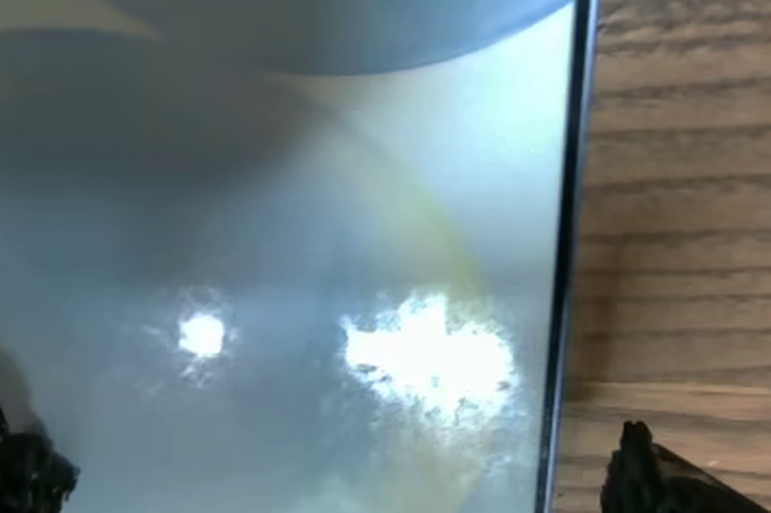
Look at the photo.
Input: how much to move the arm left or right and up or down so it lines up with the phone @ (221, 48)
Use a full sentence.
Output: The move is 1.1 cm to the left and 5.7 cm up.
